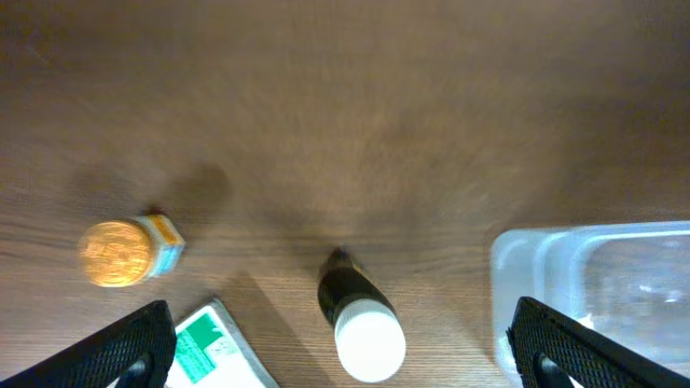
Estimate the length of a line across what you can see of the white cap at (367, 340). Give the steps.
True span ≈ 3.0 cm
Endpoints: (335, 340), (404, 340)
Apparent span = 404 − 335 = 69 px
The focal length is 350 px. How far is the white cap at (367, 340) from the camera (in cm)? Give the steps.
Distance from the camera = focal length × true span / apparent span = 350 × 3.0 / 69 = 15.2 cm
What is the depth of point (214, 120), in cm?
26.0
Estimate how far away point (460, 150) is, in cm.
27.2
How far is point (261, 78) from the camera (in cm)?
26.4
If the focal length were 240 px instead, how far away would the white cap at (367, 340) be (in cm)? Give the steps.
Distance from the camera = focal length × true span / apparent span = 240 × 3.0 / 69 = 10.4 cm
